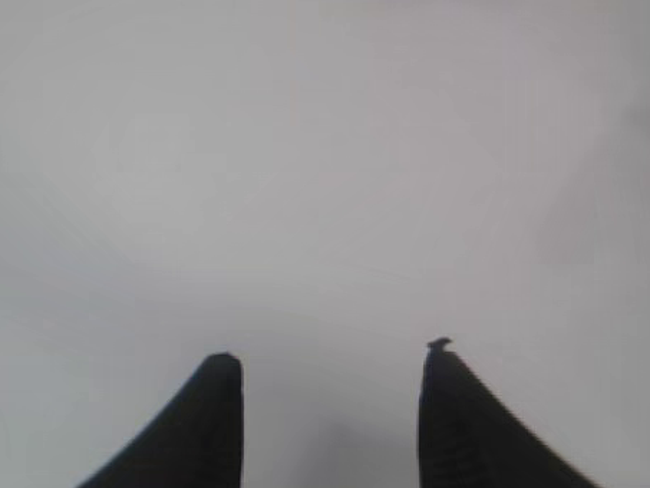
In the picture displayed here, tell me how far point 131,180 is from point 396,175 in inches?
4.73

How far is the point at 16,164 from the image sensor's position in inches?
12.13

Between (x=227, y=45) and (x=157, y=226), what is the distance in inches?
3.48

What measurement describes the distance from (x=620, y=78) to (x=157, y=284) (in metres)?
0.238

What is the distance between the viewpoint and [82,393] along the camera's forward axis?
1.008 ft

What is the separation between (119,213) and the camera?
12.28 inches

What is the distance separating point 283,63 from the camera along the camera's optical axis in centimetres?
32.2

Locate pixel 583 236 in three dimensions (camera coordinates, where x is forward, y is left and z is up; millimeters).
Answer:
(334, -121, 4)

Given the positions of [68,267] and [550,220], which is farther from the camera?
[550,220]

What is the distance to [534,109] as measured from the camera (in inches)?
13.16

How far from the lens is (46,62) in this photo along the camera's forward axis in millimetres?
311

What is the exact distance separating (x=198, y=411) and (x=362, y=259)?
229 mm

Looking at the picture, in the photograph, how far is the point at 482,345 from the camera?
327 millimetres

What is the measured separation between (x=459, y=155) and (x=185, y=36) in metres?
0.137

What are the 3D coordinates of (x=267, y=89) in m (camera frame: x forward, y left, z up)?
(0.321, 0.026, 0.071)

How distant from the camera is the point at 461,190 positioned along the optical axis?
1.079 feet

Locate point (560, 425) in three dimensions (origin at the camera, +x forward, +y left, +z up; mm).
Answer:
(329, -108, -83)

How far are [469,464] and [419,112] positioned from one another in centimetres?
25.7

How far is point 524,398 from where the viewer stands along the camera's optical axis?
1.076 feet

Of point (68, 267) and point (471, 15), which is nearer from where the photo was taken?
point (68, 267)
